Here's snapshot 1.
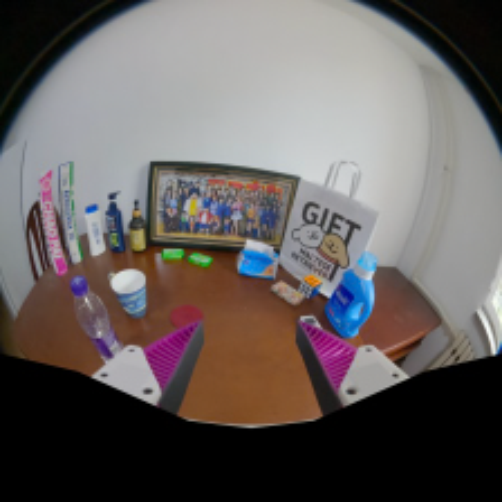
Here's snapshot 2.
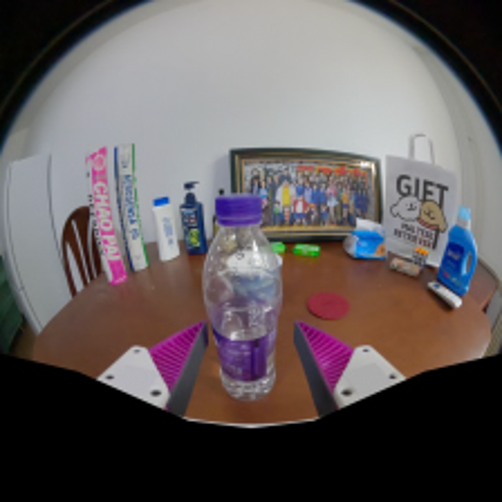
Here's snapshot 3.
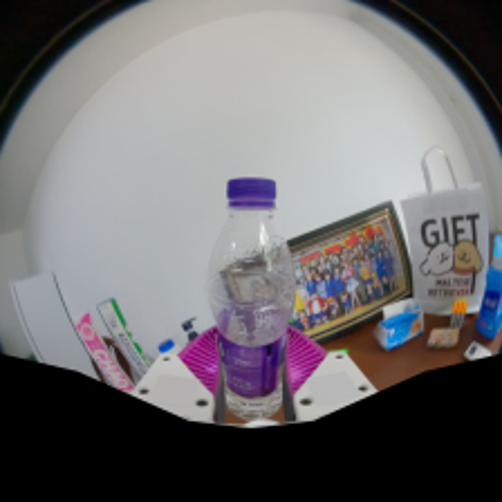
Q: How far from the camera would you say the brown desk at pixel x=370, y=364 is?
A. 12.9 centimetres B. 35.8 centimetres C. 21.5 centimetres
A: B.
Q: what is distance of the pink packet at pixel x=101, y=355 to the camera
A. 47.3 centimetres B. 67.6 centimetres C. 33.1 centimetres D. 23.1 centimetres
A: C.
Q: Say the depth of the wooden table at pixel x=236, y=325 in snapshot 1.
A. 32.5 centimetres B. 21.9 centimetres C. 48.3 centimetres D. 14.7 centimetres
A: C.
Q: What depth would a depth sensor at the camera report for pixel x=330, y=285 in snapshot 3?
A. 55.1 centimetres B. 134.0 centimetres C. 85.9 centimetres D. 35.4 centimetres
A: A.
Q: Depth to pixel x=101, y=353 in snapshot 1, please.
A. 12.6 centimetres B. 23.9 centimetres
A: B.
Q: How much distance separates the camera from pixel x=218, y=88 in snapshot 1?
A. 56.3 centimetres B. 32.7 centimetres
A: A.
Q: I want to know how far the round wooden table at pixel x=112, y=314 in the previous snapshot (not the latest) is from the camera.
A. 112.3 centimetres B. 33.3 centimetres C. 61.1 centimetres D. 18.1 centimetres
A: B.
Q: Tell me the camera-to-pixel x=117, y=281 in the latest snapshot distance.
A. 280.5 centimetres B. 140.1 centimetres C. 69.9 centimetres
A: C.
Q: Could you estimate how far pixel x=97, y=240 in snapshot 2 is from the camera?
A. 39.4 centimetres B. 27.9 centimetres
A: A.
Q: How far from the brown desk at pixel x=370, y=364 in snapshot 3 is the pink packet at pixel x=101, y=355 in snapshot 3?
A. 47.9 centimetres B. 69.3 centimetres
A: B.
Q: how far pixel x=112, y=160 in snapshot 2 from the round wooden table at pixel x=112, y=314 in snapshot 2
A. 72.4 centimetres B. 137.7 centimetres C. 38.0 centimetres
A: A.
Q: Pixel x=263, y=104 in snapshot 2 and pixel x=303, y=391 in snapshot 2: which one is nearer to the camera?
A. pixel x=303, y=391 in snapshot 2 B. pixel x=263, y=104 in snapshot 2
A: A.
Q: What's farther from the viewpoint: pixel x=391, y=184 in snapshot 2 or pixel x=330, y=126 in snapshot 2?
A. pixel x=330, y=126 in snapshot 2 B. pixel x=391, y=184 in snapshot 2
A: A.
